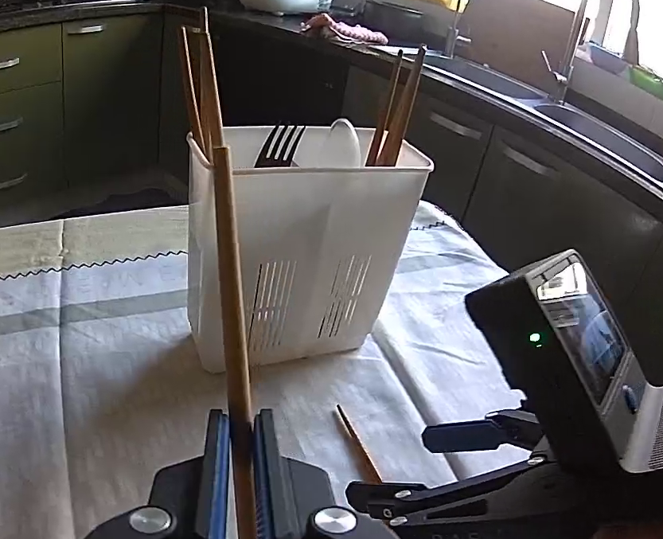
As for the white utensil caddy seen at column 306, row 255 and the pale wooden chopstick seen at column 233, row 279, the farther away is the white utensil caddy.
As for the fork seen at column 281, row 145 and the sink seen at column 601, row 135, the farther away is the sink.
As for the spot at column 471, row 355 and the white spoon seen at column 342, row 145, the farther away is the spot at column 471, row 355.
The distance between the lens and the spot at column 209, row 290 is 286 mm.
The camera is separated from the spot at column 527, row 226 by 962 mm.
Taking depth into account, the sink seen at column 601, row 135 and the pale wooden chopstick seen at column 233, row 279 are 1303 mm apart.
